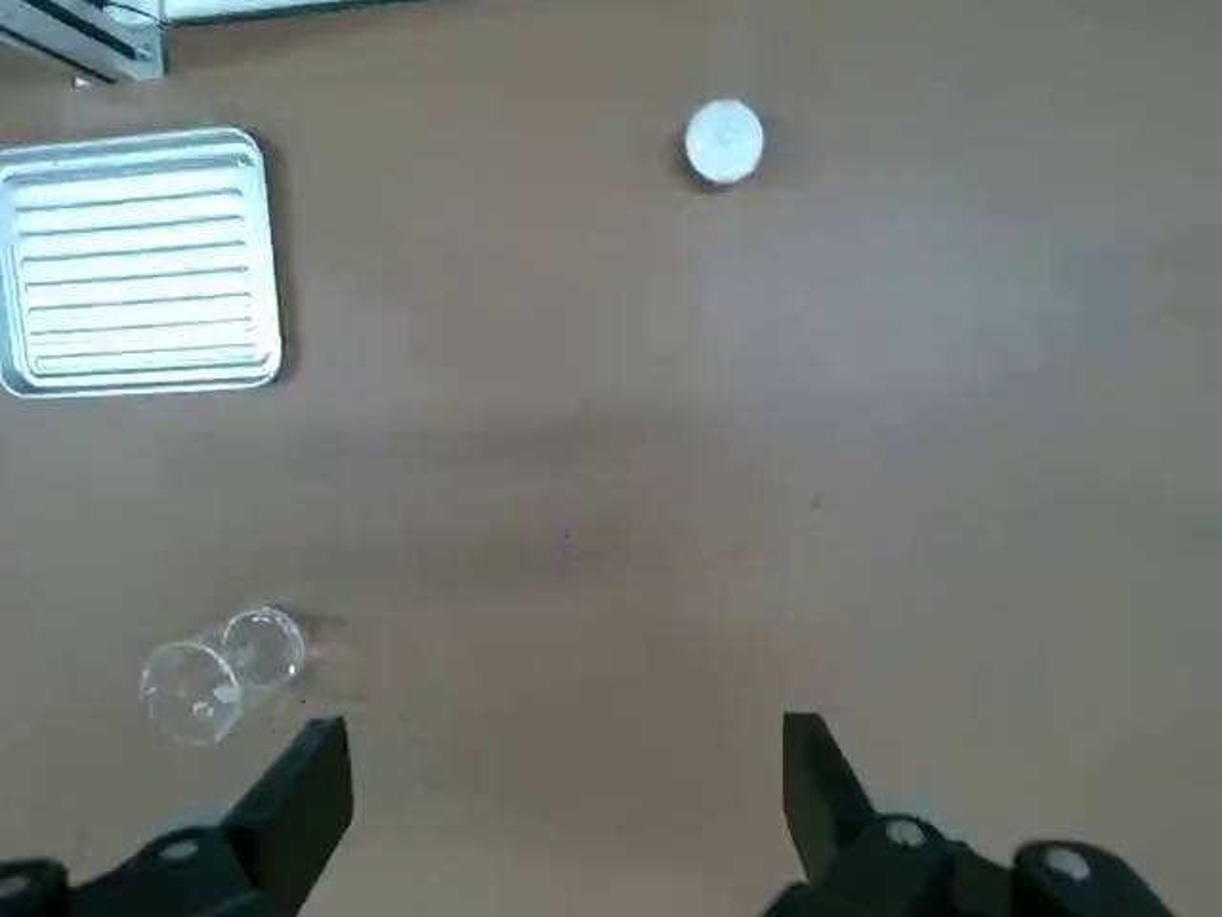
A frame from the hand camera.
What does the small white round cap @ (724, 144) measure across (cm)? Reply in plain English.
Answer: The small white round cap @ (724, 144) is approximately 5.4 cm in width.
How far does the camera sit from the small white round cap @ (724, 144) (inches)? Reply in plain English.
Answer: From the lens, the small white round cap @ (724, 144) is about 19.4 in away.
